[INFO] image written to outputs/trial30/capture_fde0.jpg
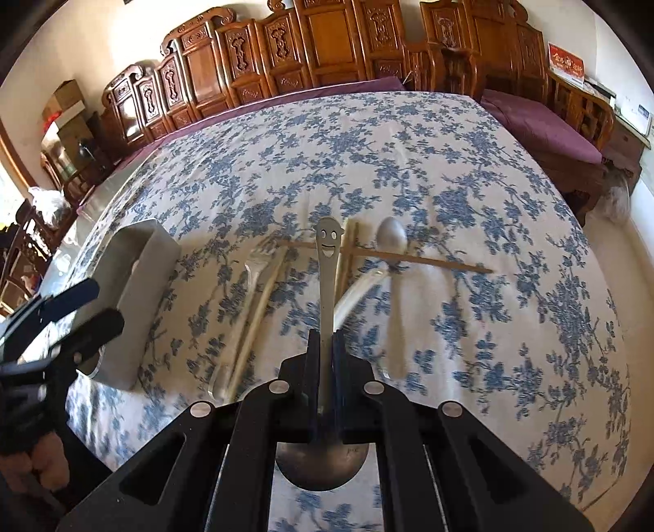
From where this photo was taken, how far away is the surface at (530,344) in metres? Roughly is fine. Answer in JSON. {"estimate_m": 0.15}
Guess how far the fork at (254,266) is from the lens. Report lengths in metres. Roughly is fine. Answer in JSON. {"estimate_m": 0.25}
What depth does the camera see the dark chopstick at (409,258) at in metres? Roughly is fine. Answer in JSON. {"estimate_m": 0.22}
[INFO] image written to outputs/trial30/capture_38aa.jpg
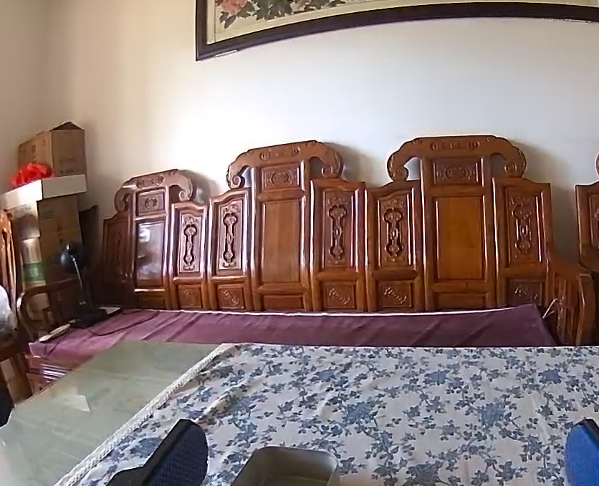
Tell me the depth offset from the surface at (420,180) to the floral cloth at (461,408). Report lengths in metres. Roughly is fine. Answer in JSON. {"estimate_m": -0.95}
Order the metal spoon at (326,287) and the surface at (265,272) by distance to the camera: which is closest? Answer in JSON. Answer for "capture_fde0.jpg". {"estimate": "metal spoon at (326,287)"}
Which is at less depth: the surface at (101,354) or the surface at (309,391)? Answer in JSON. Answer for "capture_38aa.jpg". {"estimate": "surface at (309,391)"}
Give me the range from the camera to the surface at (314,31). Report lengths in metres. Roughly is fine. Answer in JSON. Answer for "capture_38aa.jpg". {"estimate_m": 1.75}
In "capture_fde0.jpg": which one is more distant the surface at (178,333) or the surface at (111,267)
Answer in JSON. {"estimate": "surface at (111,267)"}
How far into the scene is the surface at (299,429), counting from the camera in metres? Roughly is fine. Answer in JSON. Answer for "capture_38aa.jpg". {"estimate_m": 0.70}
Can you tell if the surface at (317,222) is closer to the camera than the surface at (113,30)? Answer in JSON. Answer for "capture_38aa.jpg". {"estimate": true}
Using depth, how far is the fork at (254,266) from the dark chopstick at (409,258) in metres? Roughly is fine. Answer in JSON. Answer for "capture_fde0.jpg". {"estimate_m": 0.15}
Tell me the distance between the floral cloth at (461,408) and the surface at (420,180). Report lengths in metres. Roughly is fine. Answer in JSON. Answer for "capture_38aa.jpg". {"estimate_m": 1.10}
